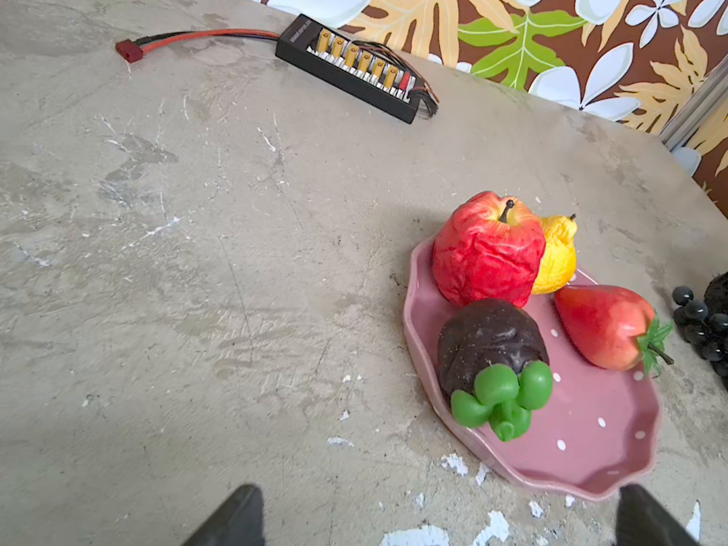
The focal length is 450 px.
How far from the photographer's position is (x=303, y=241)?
0.306 metres

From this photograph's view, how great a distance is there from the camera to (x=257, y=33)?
1.413 ft

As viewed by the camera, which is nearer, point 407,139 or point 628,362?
point 628,362

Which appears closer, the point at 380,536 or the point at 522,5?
the point at 380,536

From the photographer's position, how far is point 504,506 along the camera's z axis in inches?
9.44

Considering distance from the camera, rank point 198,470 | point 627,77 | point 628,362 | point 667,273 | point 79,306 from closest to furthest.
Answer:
point 198,470 < point 79,306 < point 628,362 < point 667,273 < point 627,77

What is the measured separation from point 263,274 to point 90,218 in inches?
3.56

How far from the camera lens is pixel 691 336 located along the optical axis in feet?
1.233

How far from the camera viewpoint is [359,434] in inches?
9.47

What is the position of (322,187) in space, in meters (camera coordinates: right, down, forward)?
(-0.028, -0.060, 0.345)

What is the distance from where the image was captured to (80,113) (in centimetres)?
31.1

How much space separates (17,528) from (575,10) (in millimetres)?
708

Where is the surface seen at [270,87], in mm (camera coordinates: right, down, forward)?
(-75, -148, 399)

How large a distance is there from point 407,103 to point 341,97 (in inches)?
2.46

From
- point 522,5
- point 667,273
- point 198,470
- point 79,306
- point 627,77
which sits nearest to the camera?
point 198,470

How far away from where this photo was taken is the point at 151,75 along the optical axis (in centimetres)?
35.6

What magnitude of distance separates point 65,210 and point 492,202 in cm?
23.4

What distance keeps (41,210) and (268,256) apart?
0.111m

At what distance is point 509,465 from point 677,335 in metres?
0.270

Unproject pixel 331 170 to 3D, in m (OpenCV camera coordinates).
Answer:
(-0.022, -0.075, 0.360)

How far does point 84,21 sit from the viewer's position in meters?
0.367

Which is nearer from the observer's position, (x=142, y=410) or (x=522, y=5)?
(x=142, y=410)

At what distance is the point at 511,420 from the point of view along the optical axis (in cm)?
21.4
